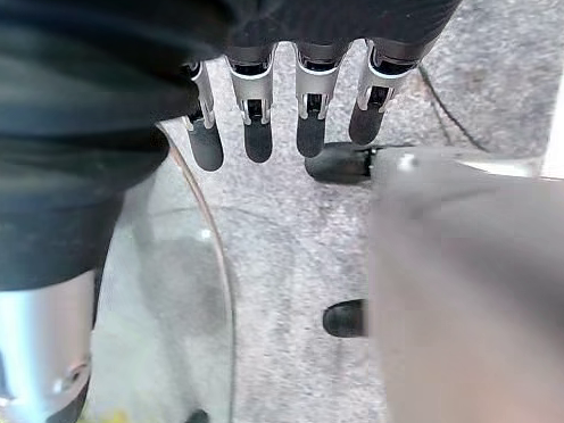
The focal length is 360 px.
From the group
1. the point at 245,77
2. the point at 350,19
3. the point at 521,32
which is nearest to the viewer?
the point at 350,19

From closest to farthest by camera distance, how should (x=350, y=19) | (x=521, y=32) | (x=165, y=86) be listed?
1. (x=165, y=86)
2. (x=350, y=19)
3. (x=521, y=32)

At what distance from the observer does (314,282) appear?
0.701 meters

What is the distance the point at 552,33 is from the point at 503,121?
0.142 m

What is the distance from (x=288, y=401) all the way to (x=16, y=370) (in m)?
0.789

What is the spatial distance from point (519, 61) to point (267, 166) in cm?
43.7

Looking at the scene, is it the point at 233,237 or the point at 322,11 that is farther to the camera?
the point at 233,237

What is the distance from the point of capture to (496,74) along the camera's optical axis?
605 millimetres

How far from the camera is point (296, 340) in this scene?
72.6 cm

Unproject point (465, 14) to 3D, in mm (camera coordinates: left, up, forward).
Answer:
(-283, 303, 589)

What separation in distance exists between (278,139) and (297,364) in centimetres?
45.6

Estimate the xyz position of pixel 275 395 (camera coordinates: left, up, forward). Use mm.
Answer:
(14, -395, 752)

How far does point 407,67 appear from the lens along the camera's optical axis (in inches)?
4.79

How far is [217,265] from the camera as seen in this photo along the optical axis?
72.7 cm

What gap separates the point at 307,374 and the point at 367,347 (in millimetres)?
139

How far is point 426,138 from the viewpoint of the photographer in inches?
25.30

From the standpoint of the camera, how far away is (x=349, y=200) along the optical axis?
0.668m

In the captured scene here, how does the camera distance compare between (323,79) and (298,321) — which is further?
(298,321)

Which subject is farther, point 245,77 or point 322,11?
point 245,77

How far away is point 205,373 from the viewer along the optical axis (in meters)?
0.771

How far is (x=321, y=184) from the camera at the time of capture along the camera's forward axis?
0.669 metres

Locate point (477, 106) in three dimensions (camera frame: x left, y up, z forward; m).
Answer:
(-0.322, 0.172, 0.619)

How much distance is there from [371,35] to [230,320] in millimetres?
721
